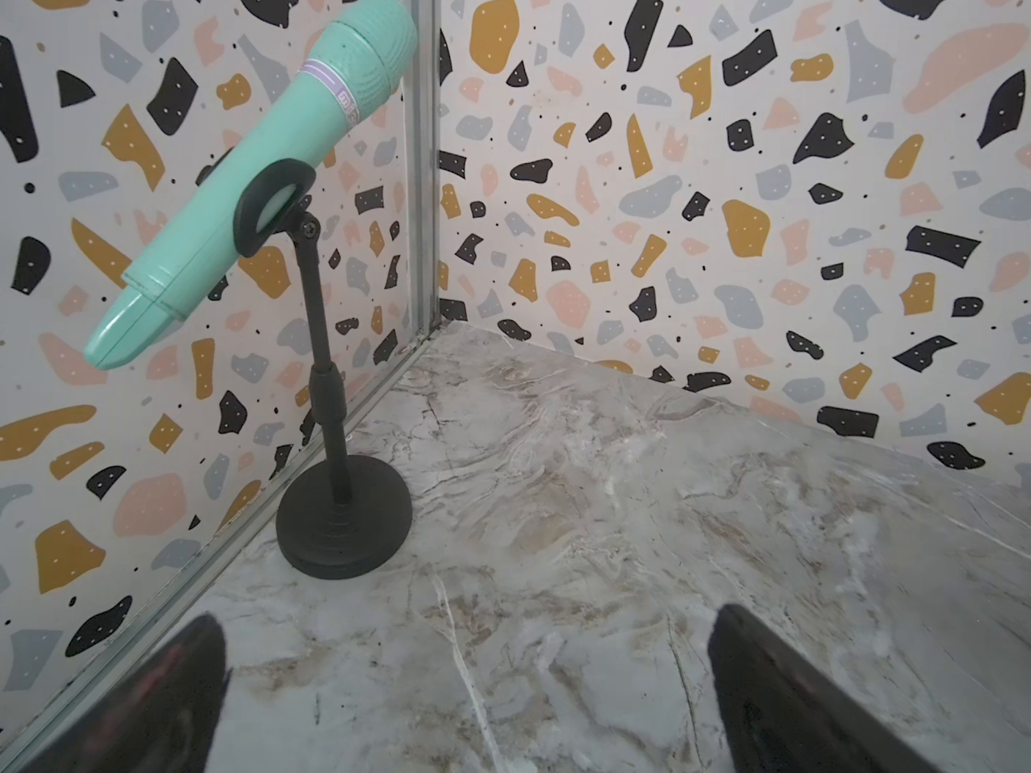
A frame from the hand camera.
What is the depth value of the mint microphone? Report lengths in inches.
9.9
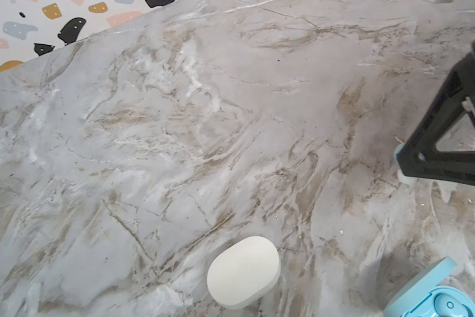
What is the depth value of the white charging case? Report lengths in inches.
9.6
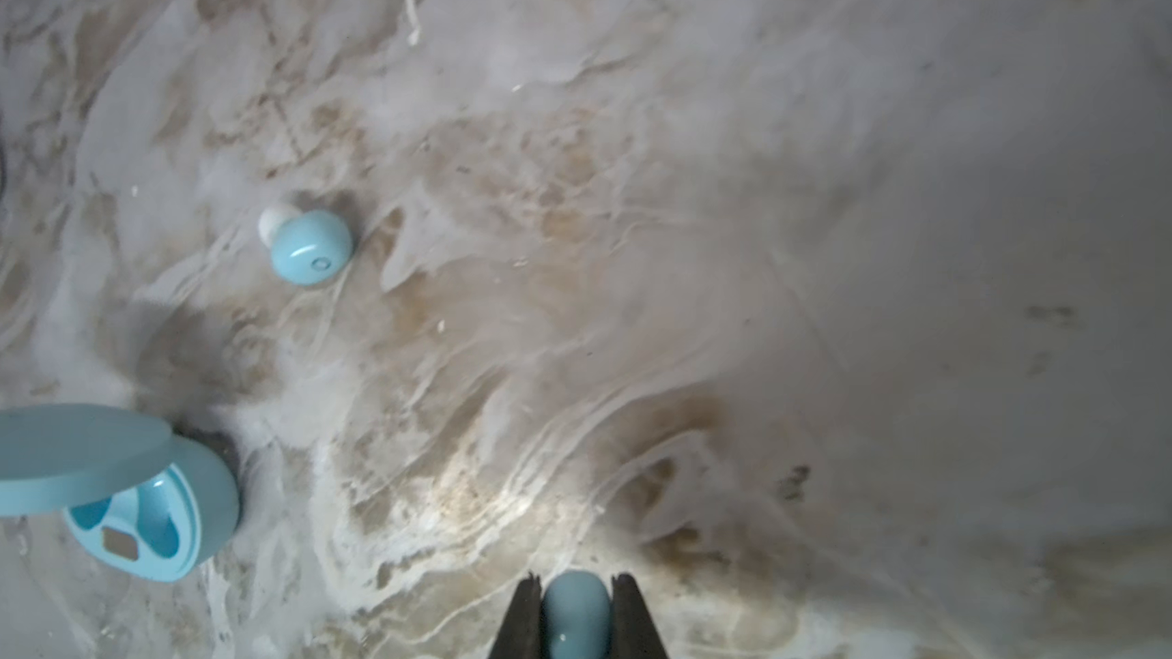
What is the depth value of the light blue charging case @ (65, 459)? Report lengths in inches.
4.4
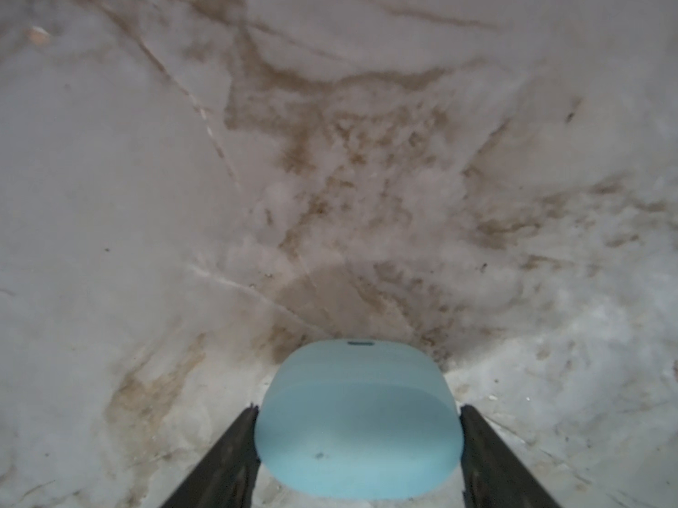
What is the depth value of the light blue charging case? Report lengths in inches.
3.3
